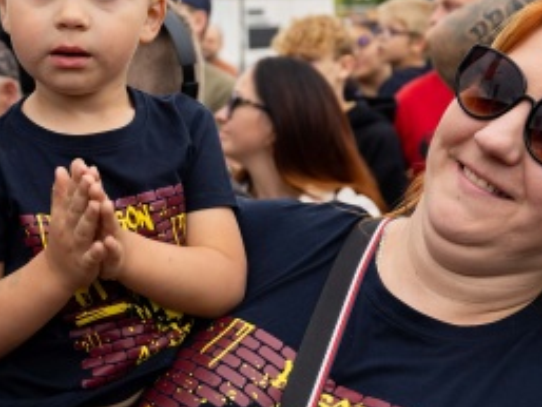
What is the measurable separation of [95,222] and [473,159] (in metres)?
0.65

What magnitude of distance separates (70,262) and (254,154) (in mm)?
2559

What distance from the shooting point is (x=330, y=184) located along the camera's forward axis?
4.06 metres

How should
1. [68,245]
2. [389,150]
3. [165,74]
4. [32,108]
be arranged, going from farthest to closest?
[389,150], [165,74], [32,108], [68,245]

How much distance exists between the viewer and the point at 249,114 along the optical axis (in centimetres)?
410

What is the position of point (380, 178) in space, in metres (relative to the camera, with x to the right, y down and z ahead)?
(0.51, -0.12, 4.92)

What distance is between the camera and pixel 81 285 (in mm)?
1632

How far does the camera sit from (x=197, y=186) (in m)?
1.92

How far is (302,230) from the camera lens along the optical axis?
2.01m

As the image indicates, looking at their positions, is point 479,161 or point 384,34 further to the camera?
point 384,34

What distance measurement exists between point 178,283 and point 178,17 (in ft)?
5.44

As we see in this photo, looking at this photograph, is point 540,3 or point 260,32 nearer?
point 540,3

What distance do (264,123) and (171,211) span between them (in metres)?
2.25

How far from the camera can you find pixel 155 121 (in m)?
1.94

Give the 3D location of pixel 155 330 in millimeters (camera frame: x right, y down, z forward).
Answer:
(-204, 222, 1815)

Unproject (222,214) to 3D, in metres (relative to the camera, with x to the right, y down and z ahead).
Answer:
(-0.09, 0.02, 1.92)

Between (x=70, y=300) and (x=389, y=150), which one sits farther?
(x=389, y=150)

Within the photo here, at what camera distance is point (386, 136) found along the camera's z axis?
502cm

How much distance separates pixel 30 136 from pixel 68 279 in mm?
327

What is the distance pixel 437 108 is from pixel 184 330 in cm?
372

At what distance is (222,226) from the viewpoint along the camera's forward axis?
6.25ft

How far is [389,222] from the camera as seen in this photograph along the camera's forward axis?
204 cm

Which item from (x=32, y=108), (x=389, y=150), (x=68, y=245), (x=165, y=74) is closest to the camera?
(x=68, y=245)
